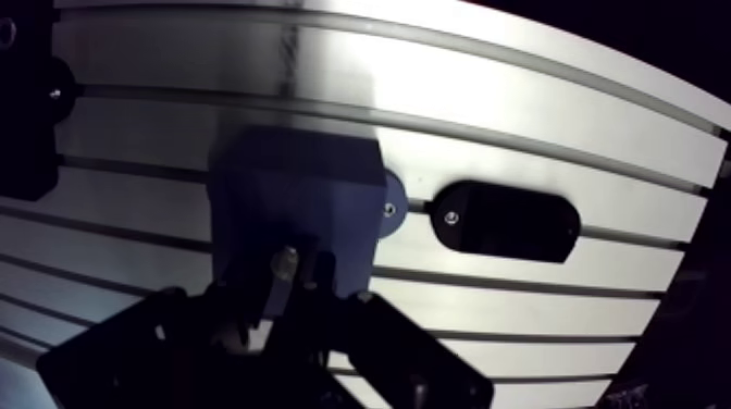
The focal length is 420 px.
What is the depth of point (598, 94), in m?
0.220
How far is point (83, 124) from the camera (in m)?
0.223
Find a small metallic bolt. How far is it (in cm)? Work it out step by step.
Location: (285, 260)
Opposite edges: (280, 278), (289, 246)
Apparent size = √((289 - 280)² + (278 - 246)²) = 33 px
Actual size ≈ 1.4 cm
Distance = focal length · actual size / apparent size = 420 · 1.4 / 33 = 17.8 cm
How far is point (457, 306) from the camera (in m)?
0.287
